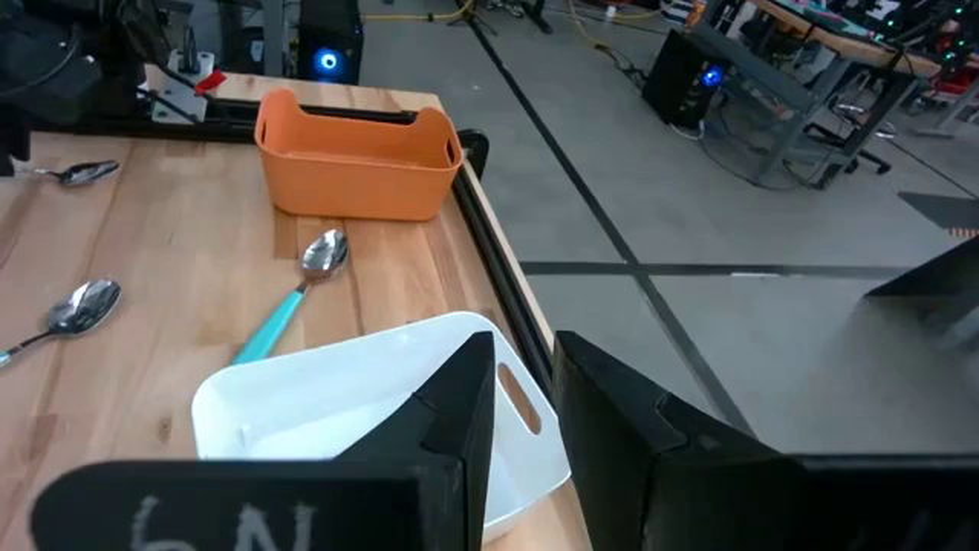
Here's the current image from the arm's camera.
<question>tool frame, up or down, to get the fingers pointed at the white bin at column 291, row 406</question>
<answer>Down.</answer>
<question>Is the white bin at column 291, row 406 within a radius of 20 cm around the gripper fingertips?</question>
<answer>No.</answer>
